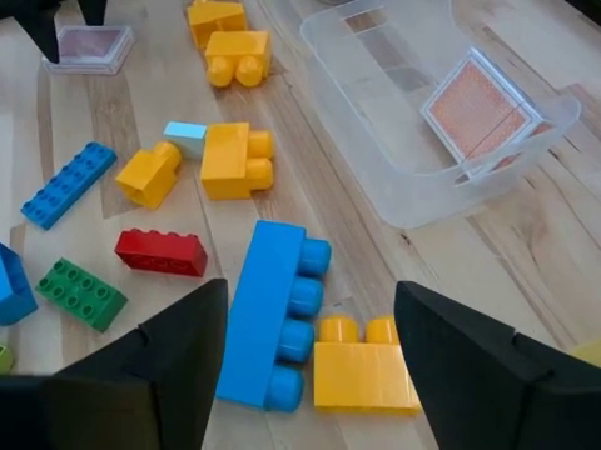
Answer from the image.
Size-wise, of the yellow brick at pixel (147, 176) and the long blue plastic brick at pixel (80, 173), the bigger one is the long blue plastic brick.
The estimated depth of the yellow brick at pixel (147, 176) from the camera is 35 cm.
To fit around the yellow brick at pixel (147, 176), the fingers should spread 4 cm.
